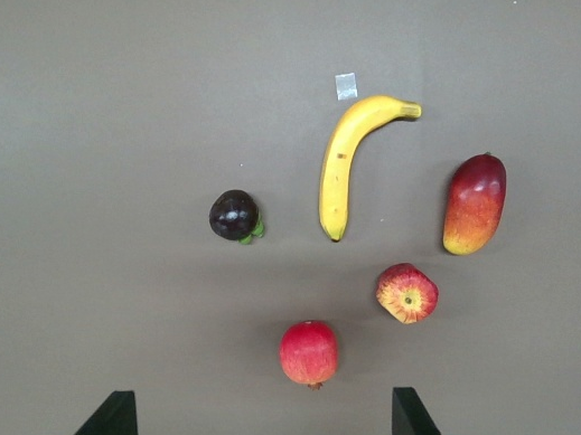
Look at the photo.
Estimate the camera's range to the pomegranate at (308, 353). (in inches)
That's 20.2 in.
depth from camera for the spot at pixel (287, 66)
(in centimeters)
Approximately 54.0 cm.
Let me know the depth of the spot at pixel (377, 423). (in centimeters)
Around 59.0 cm.
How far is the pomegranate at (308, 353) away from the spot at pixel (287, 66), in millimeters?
About 351 mm.
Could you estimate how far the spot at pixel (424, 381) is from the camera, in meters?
Around 0.576 m.
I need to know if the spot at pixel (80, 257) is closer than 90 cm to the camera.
yes
